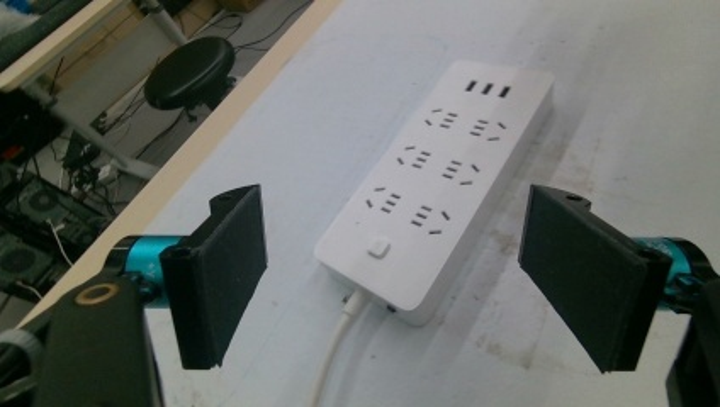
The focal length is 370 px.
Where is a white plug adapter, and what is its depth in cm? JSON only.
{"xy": [396, 243], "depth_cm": 24.0}
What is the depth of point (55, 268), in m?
1.252
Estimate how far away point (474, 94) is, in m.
0.294
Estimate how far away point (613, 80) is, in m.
0.295
